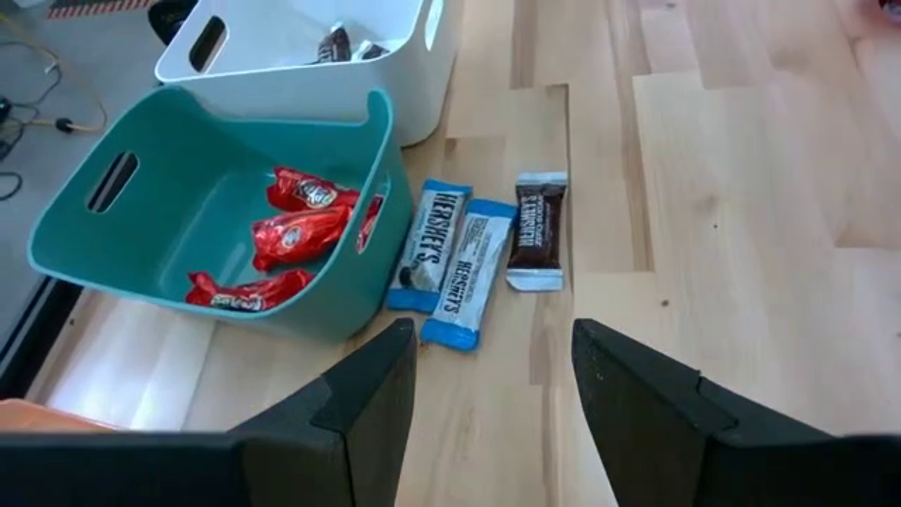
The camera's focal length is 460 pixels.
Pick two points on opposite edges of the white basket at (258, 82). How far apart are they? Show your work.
Real size ~ 20.8 cm
Edge pixels: (155, 72), (449, 72)
Apparent size = 449 - 155 = 294 px
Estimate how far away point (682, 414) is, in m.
0.063
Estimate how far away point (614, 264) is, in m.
0.255
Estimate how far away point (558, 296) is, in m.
0.253
